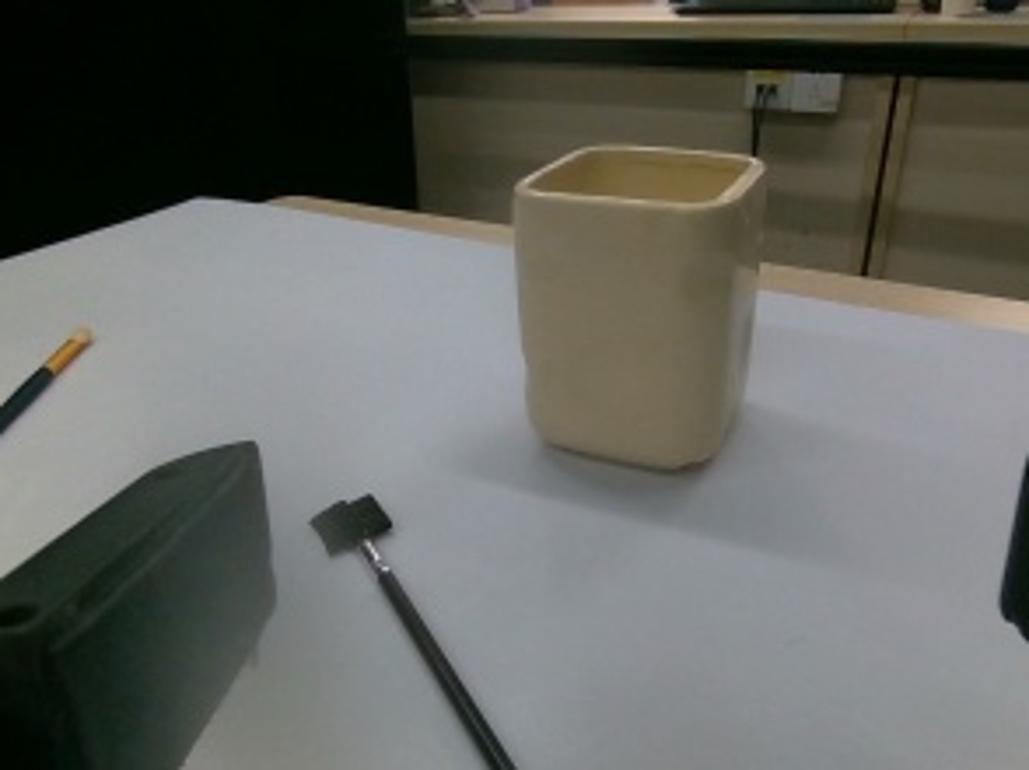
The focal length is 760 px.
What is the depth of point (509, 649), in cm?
23.1
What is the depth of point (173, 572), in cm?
6.9
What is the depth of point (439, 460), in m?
0.321
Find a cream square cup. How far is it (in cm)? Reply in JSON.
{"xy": [635, 215], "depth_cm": 25.0}
